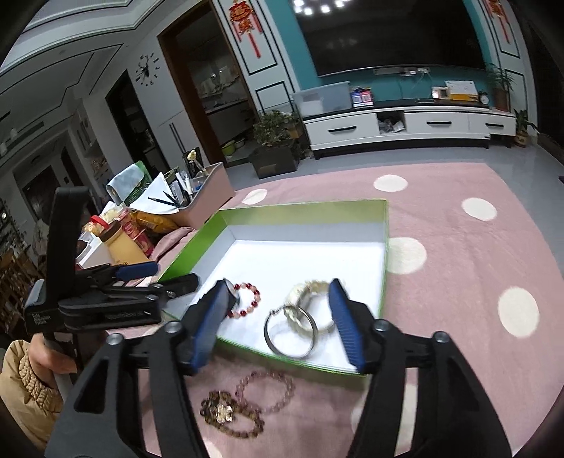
Checking: how far is the point at (157, 249) from my camera right now (meters)? Format: JSON
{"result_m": 0.469}
How far back from the lens is the point at (136, 351) (meters)? Format: JSON
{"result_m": 0.063}
I'm wondering how far the point at (136, 351) is from the point at (312, 294). In meters, please. Format: JSON
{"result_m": 0.219}
Report the depth difference of the point at (145, 152) with respect to the point at (376, 181). In meters, please. Format: JSON
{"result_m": 2.911}
